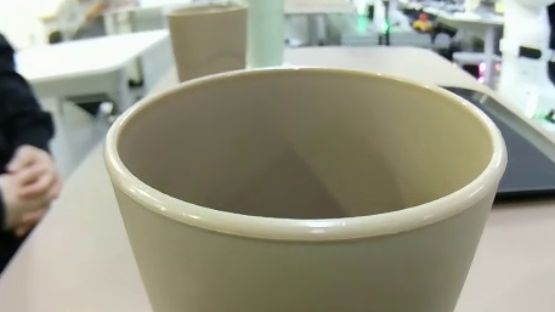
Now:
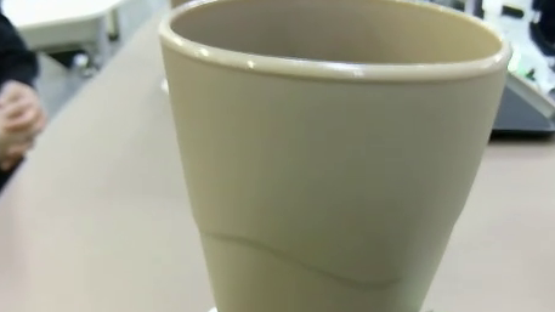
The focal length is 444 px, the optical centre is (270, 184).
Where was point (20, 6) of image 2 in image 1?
[40, 57]
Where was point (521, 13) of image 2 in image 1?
[539, 54]
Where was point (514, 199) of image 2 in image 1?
[527, 270]
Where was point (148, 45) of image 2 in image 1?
hidden
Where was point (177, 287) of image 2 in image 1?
out of view
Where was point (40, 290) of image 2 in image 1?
out of view
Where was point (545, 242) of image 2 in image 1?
out of view
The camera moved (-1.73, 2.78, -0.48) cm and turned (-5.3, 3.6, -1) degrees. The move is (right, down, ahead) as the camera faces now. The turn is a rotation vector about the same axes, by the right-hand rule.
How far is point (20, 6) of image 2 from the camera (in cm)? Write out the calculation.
In image 1: (40, 57)
Lens distortion: too large to triangulate
Depth ≈ 122.2 cm
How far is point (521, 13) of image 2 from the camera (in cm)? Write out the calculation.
In image 1: (539, 54)
Lens distortion: too large to triangulate
Depth ≈ 80.7 cm
